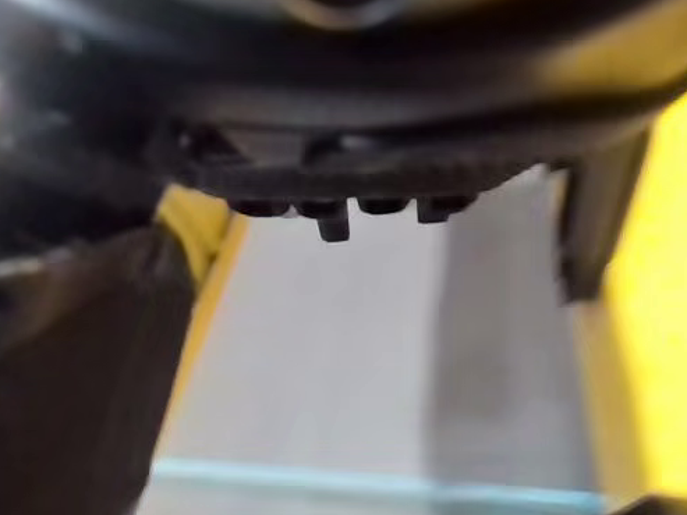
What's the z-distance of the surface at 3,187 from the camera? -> 4 centimetres
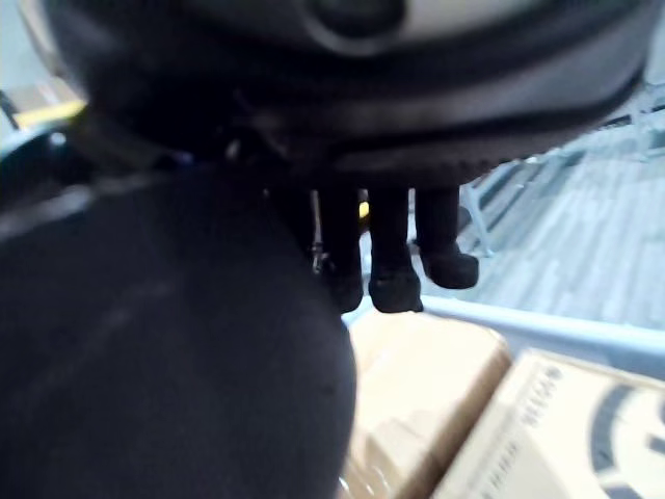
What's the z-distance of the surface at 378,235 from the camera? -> 10 centimetres
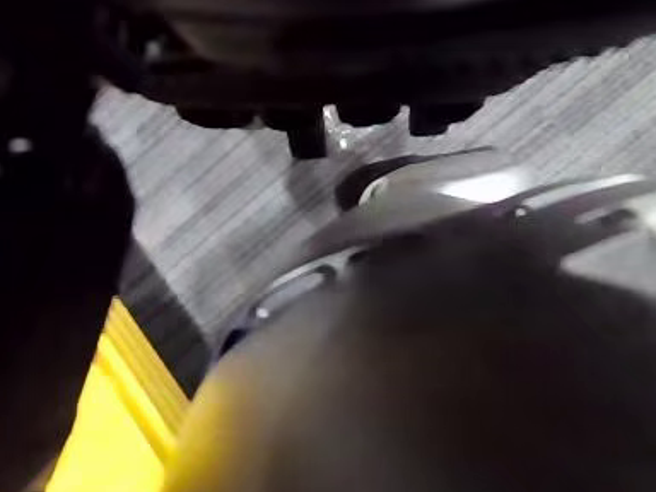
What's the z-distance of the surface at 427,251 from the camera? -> 17 centimetres
